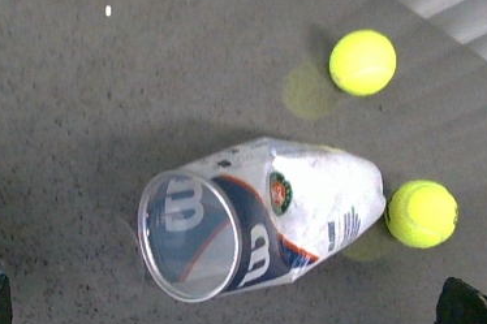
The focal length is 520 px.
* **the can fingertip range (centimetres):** 19
